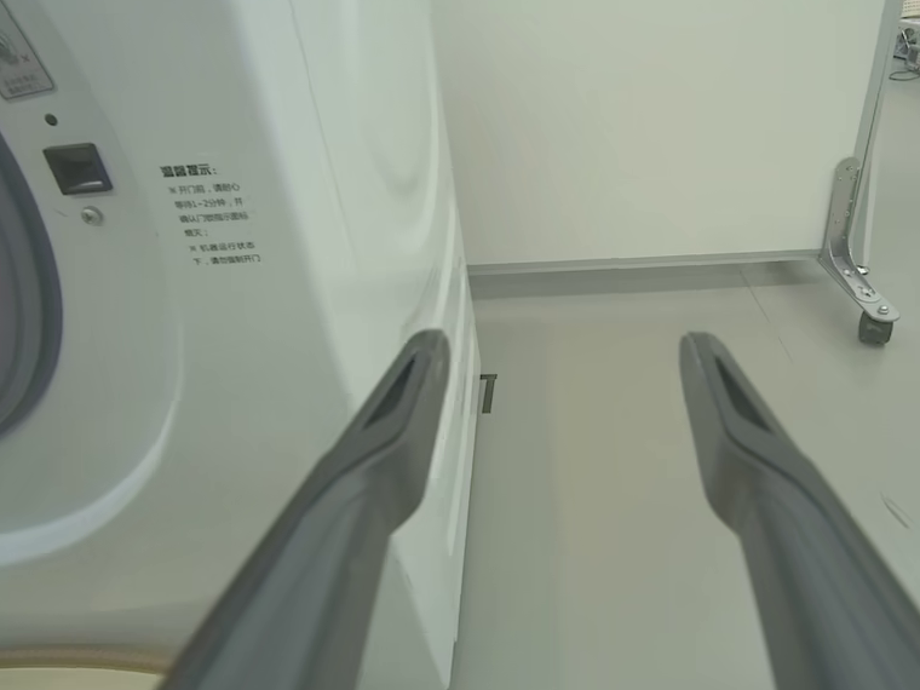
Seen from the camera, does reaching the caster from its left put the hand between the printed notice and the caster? Yes.
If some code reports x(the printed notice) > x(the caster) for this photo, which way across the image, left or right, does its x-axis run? Left.
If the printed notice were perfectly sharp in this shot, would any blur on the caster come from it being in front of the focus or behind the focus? Behind the focus.
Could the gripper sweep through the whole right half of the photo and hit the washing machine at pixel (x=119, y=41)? No.
